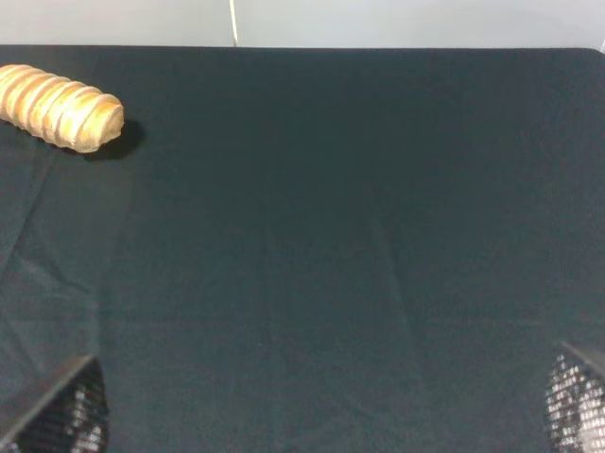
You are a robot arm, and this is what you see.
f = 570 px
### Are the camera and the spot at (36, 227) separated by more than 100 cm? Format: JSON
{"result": false}

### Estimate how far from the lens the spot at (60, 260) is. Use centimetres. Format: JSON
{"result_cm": 44.0}

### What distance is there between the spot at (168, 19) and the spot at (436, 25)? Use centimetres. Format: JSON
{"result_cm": 28.8}

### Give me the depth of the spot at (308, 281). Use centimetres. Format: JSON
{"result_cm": 43.4}

